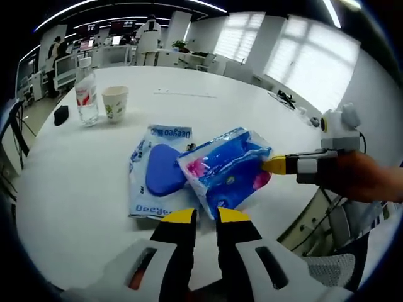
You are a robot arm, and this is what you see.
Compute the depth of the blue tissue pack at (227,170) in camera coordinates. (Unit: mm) Depth: 159 mm.
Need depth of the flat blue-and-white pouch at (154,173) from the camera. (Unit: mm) Maybe 217 mm.
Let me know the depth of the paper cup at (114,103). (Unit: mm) It's about 246 mm away.
